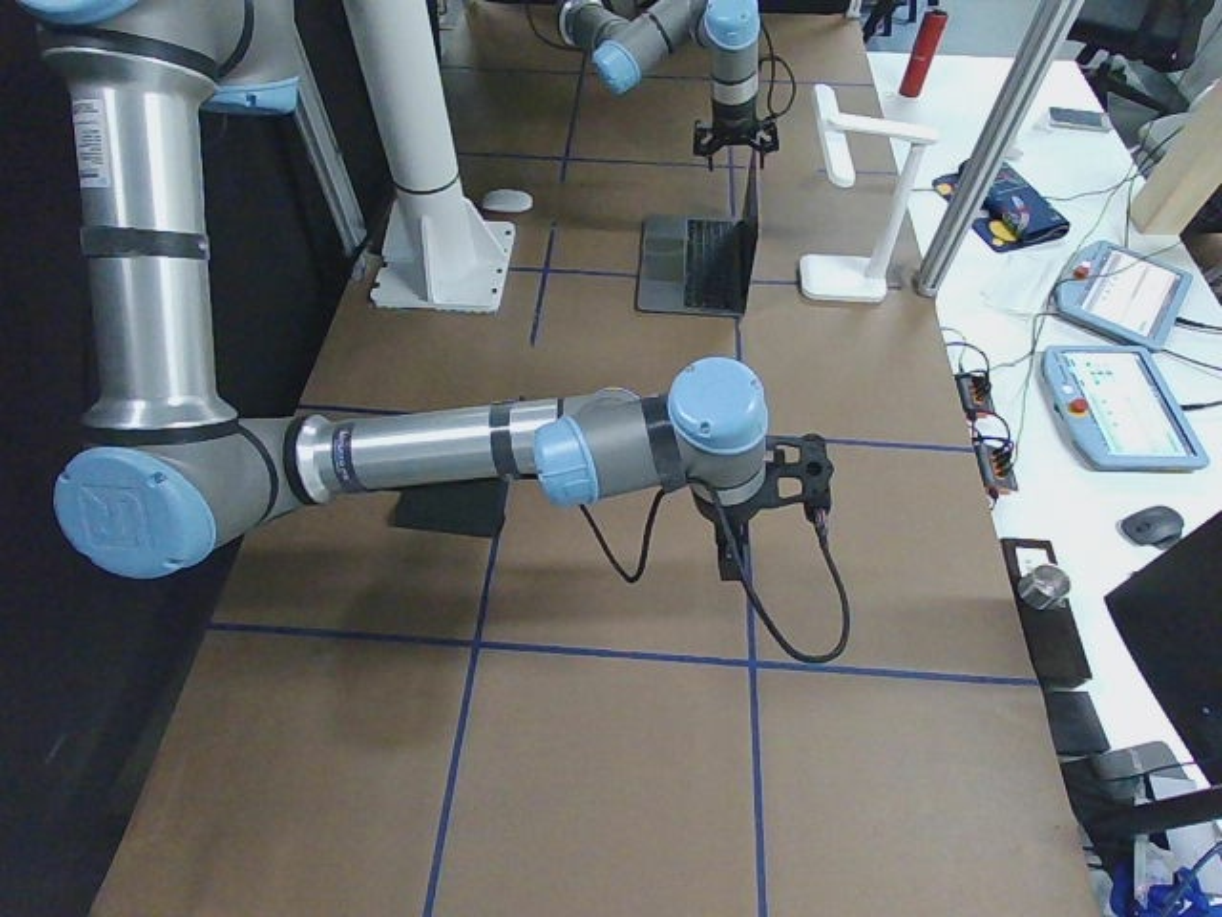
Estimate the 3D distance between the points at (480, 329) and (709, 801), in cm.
91.9
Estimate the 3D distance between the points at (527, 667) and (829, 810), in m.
0.44
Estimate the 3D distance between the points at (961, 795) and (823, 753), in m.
0.18
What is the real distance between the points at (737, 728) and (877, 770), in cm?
18.6
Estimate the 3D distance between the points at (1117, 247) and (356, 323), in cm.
175.9
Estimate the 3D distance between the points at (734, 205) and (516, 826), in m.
1.32
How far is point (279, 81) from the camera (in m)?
0.67
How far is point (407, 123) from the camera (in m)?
1.17
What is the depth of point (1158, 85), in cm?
341.3
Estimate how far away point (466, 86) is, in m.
1.90
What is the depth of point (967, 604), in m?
1.06
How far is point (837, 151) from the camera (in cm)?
114.7
